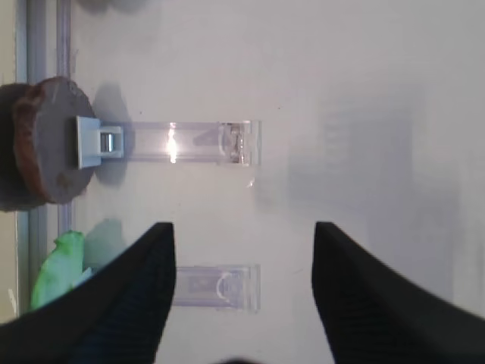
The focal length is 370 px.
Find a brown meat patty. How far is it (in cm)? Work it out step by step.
Location: (46, 140)
Edge pixels: (54, 77), (54, 202)
Size in pixels = 202 - 77 = 125 px
Physical size ~ 8.6 cm
Depth = focal length * physical size / size in pixels = 370 * 8.6 / 125 = 25.5 cm
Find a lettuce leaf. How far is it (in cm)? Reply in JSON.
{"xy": [61, 265], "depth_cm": 26.5}
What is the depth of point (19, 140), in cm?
23.1
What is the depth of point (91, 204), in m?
0.330
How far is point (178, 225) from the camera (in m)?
0.328
